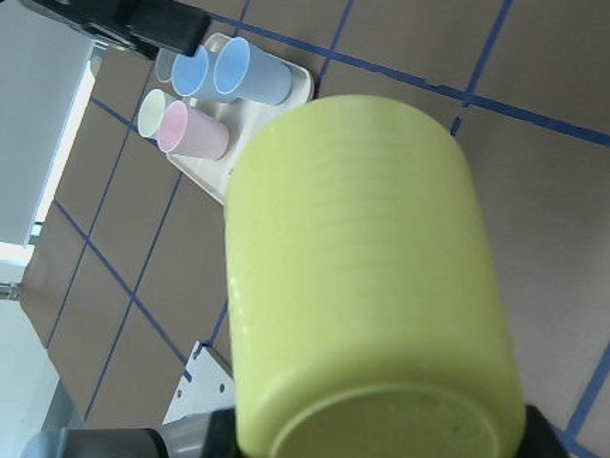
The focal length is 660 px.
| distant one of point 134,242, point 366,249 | point 134,242 |
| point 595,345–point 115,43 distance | 42.4cm |
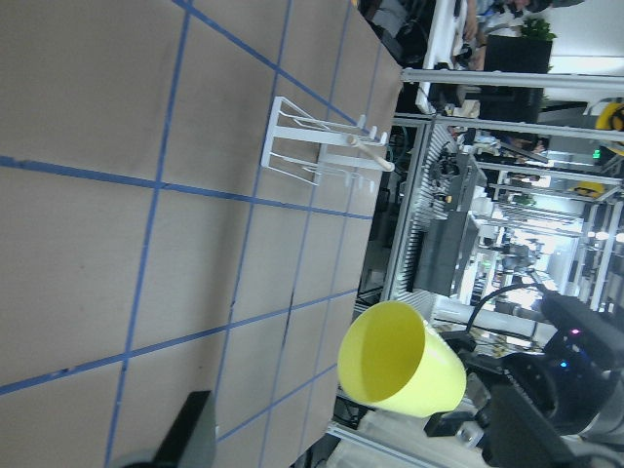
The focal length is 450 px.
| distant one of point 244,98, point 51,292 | point 244,98 |
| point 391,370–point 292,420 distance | 96.1cm |
